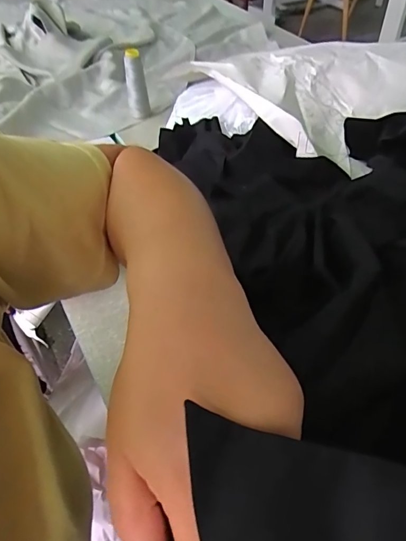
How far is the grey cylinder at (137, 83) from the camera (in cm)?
75.0
